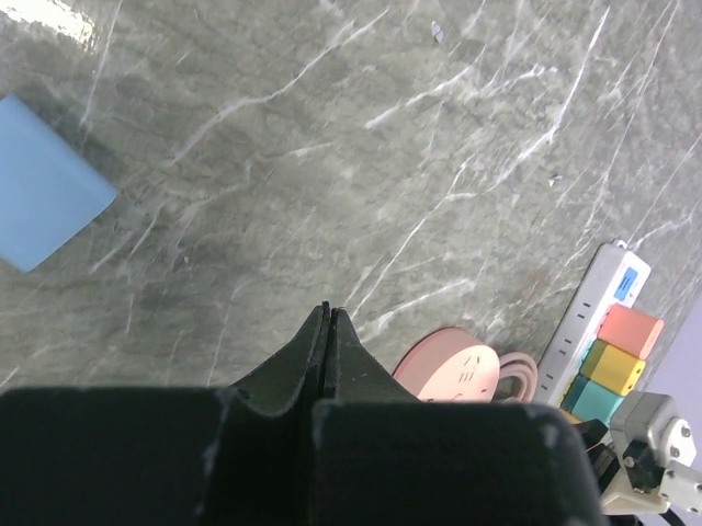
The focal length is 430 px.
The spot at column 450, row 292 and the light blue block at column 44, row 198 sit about 26.0 cm from each other.
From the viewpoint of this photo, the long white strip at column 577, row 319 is 44.0 cm away.
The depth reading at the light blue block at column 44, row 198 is 13.9 cm.
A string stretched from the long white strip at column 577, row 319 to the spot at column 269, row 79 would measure 39.3 cm.
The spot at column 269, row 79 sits 19.3 cm from the camera.
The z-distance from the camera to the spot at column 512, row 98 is 28.8 cm.
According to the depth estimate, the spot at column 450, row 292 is 32.5 cm from the camera.
